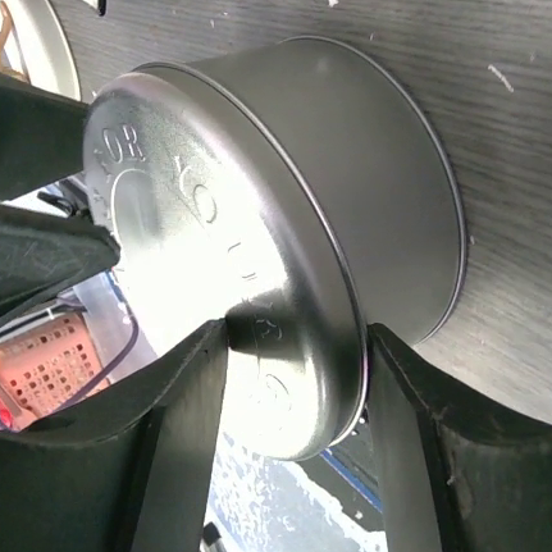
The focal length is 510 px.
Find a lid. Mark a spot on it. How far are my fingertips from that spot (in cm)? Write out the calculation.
Where the fingertips would meet: pixel (294, 332), depth ≈ 14.9 cm
Lid: pixel (213, 220), depth ≈ 14.0 cm
Ahead = object depth - fingertip depth = 14.0 - 14.9 = -0.9 cm
Right of the fingertips ≈ -2.2 cm
Down from the fingertips ≈ -3.2 cm
Straight-line distance = sqrt(ahead^2 + right^2 + down^2) = sqrt((-0.9)^2 + (-2.2)^2 + (-3.2)^2) = 4.0 cm
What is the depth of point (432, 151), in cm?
15.4
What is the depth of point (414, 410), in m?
0.08
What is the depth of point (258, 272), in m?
0.13
